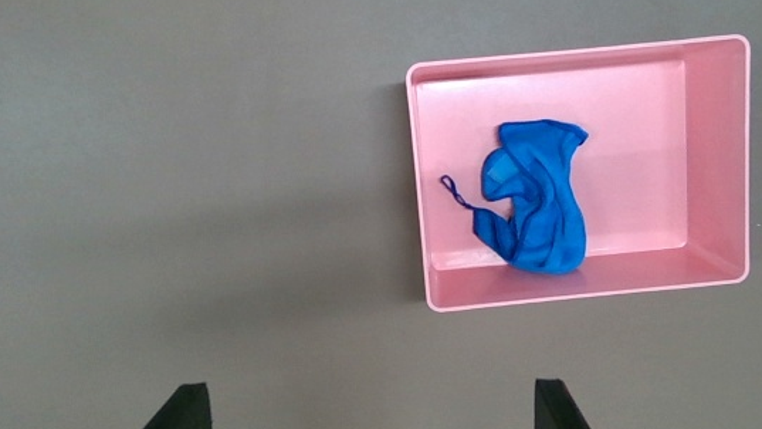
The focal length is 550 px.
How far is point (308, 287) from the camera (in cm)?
64.4
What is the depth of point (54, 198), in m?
0.627
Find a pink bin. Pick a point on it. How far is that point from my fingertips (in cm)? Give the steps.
Where the fingertips would meet: at (373, 391), depth ≈ 16.4 cm
Pink bin: at (659, 178), depth ≈ 62.5 cm
Forward = object depth - fingertip depth = 62.5 - 16.4 = 46.1 cm
Right of the fingertips ≈ 29.6 cm
Down from the fingertips ≈ -7.4 cm
Distance = sqrt(forward^2 + right^2 + down^2) = sqrt(46.1^2 + 29.6^2 + (-7.4)^2) = 55.3 cm
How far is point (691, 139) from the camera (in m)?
0.607
